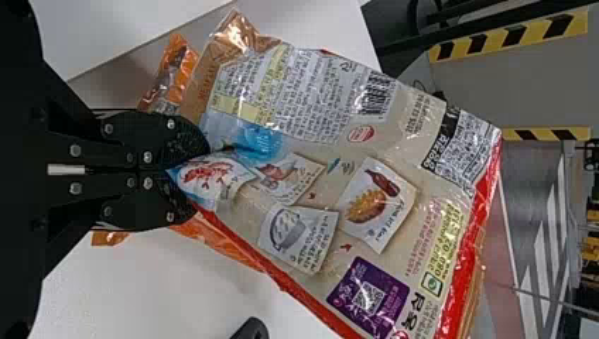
Checking the spot at (506, 184) against the spot at (389, 40), the farther from the camera turns out to be the spot at (506, 184).
Checking the spot at (537, 91) against the spot at (514, 312), the farther from the camera turns out to be the spot at (514, 312).
Checking the spot at (486, 113) against the spot at (514, 294), the farther from the camera turns out to be the spot at (514, 294).
